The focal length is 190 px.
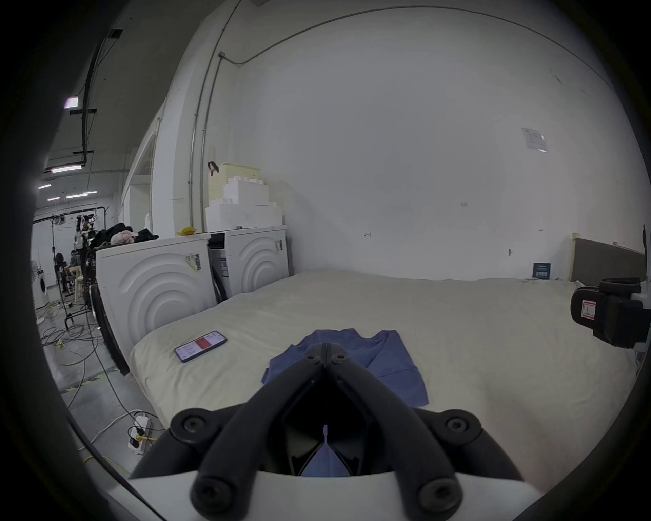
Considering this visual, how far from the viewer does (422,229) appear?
109.9 cm

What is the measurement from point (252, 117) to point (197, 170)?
76.9 cm

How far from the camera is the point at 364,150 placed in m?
1.156

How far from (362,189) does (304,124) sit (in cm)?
75.2

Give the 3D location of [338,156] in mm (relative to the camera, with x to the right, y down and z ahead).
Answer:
(86, -749, 1245)

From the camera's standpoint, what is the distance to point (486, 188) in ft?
2.816

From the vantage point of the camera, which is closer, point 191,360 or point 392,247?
point 191,360

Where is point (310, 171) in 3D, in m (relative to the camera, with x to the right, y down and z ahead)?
(-0.120, -0.682, 1.364)

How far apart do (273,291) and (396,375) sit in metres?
0.718

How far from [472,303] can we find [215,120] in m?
2.616

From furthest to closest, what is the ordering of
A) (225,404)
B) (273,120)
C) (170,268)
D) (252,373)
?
(273,120)
(170,268)
(252,373)
(225,404)

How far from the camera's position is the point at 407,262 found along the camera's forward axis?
1176mm

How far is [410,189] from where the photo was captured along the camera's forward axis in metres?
1.087

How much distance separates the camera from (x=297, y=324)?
2.020ft

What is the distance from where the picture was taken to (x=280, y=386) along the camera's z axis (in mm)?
66

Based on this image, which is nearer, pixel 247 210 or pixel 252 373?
pixel 252 373

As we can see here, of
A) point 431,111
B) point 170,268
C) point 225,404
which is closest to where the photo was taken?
point 225,404

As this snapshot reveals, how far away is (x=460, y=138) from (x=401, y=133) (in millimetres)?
397

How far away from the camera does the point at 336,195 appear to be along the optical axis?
1.313 metres

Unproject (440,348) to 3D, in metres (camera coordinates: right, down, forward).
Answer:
(0.306, 0.233, 0.423)

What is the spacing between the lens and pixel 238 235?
1.000 meters

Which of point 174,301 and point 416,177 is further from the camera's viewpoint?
point 416,177

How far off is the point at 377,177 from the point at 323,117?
2.177 feet
